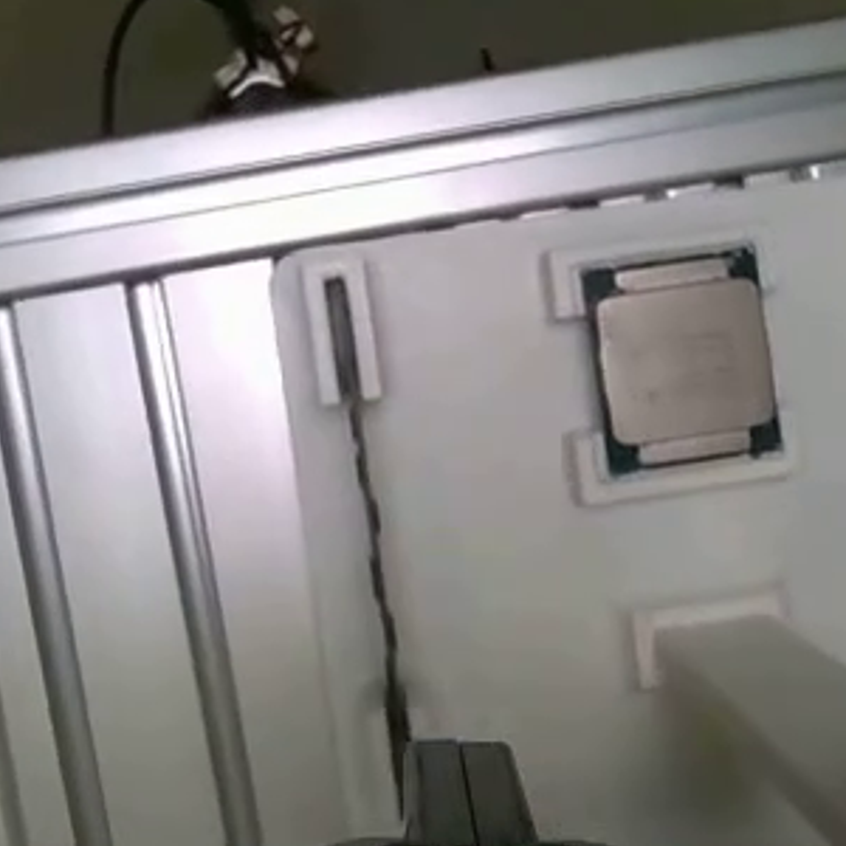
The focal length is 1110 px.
Moving the square silver chip horizontally to reach the white plastic fixture tray near (523, 573): right or left?
a) left
b) right
Answer:
a
Is the square silver chip narrow enough to fit between fingers with a 0.02 metres opening?
a) No
b) Yes
Answer:
a
Up or down: where is the square silver chip in the image relative to the white plastic fixture tray near (523, 573)?
a) up
b) down
Answer:
a
